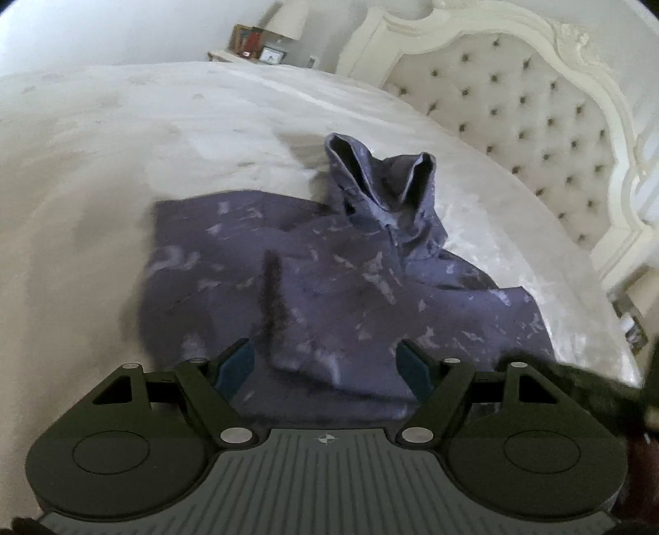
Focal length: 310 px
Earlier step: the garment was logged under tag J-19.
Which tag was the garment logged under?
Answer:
The garment was logged under tag J-19.
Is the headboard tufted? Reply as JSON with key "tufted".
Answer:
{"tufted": true}
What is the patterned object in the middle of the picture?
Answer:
a purple-grey high-collared garment
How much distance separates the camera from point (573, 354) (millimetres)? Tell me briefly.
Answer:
Maybe 446 millimetres.
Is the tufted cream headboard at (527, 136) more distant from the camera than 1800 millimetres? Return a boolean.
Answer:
False
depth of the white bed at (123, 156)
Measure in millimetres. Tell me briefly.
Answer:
Close to 243 millimetres.
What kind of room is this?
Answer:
a bedroom
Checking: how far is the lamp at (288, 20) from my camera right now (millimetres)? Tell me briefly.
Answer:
Maybe 1129 millimetres.
